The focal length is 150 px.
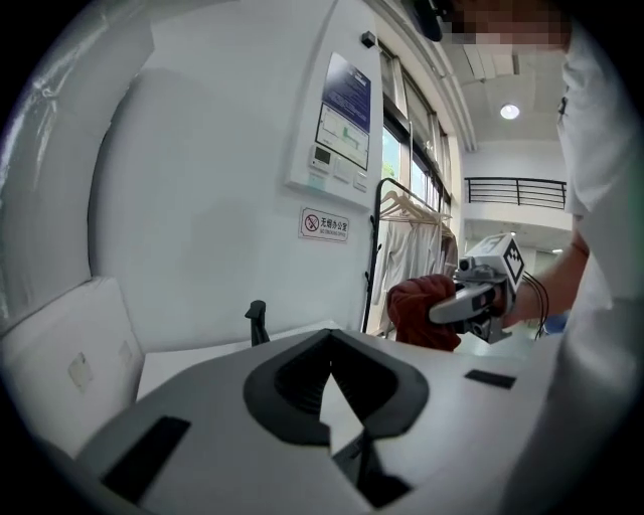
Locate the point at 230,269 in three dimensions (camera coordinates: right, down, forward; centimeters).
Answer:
(-28.8, 3.5, 41.7)

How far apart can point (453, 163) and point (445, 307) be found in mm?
4731

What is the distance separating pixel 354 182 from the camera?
606 millimetres

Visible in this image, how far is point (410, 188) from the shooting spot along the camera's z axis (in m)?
1.479

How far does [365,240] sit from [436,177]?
2.566 meters

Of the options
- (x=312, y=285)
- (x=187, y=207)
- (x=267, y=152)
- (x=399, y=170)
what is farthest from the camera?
(x=399, y=170)

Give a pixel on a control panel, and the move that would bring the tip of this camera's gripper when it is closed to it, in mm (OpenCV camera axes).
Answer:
(321, 156), offset (-23, -418, 376)

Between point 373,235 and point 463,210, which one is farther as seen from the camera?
point 463,210

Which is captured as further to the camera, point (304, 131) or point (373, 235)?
point (373, 235)

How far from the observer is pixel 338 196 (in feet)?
1.861

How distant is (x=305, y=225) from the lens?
21.88 inches

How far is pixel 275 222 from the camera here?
48.6 cm

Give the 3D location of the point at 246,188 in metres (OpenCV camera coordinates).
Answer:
(-0.243, -0.211, 0.409)

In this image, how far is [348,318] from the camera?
30.54 inches

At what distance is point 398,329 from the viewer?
0.593 feet

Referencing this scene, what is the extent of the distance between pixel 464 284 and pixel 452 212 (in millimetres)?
4122

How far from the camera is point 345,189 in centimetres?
58.2

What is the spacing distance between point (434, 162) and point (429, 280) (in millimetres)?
2861
